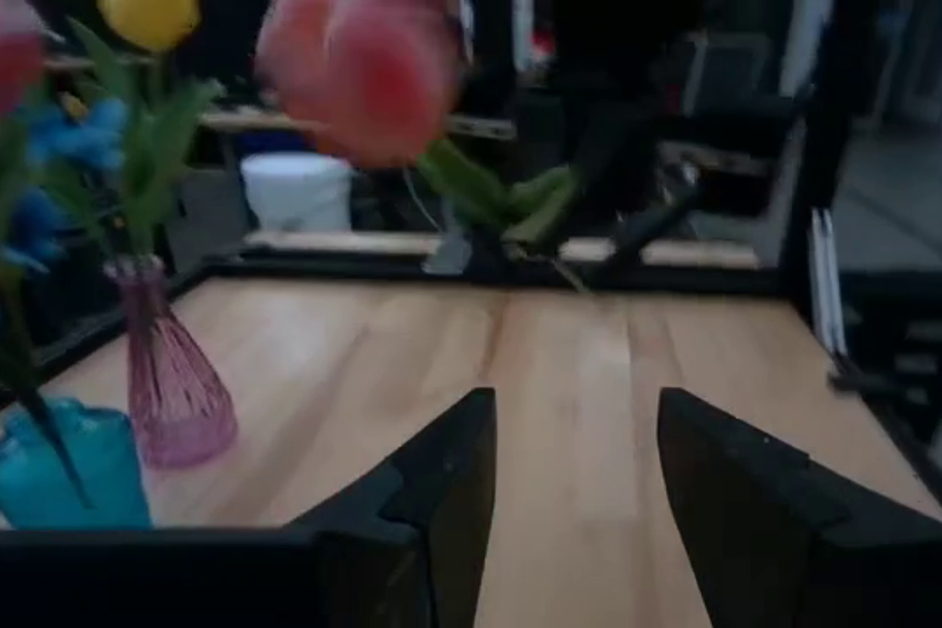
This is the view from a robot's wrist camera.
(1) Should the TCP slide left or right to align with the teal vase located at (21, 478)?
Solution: left
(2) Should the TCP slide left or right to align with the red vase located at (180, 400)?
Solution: left
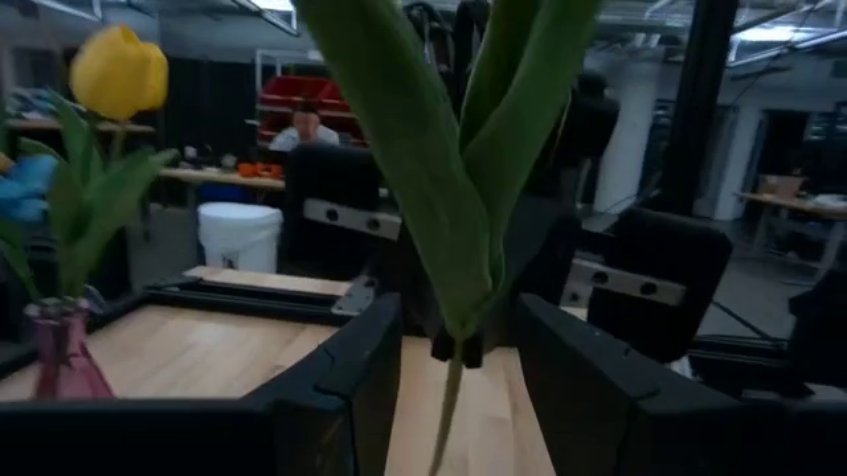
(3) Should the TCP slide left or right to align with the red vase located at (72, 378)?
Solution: left
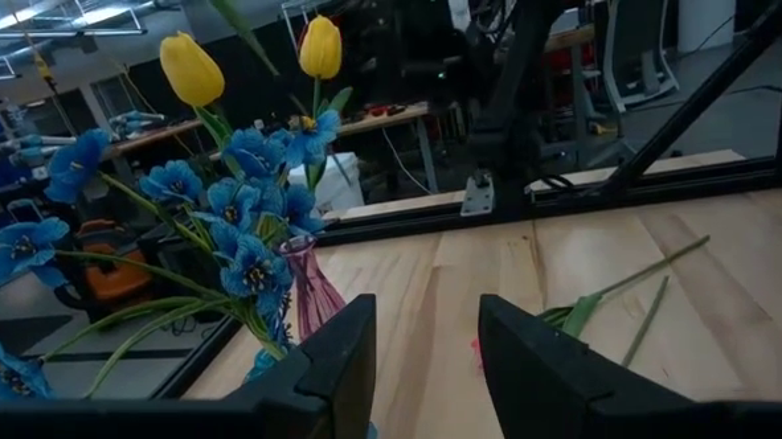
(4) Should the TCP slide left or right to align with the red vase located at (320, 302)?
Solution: left
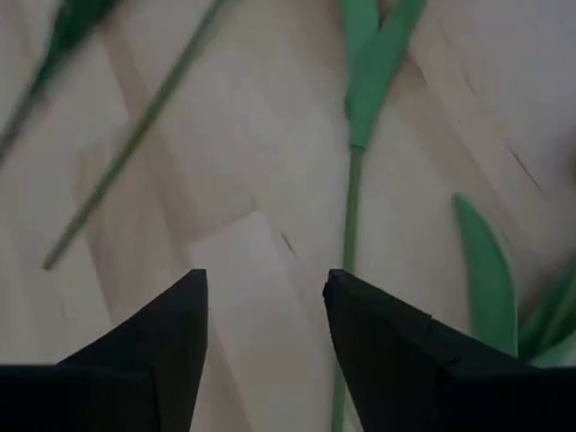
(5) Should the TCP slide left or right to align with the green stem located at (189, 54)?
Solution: left
